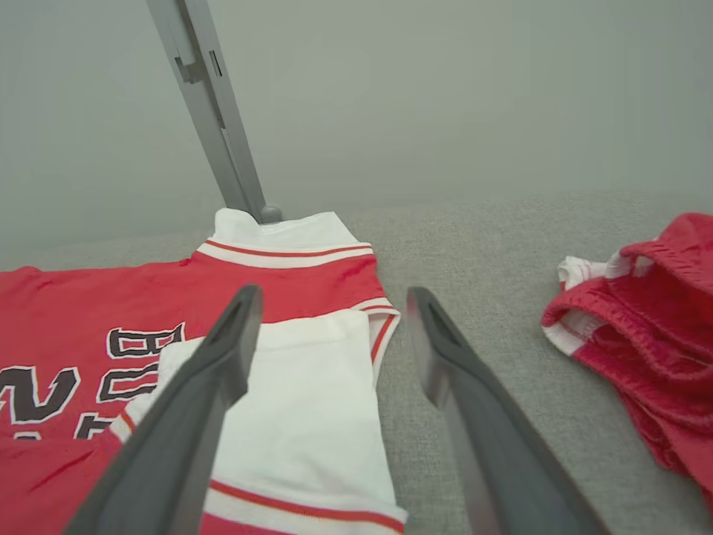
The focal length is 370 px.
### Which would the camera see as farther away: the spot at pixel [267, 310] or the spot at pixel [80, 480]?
the spot at pixel [267, 310]

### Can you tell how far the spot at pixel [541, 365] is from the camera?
21.5 centimetres

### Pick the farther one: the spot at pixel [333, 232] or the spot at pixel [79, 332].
the spot at pixel [333, 232]

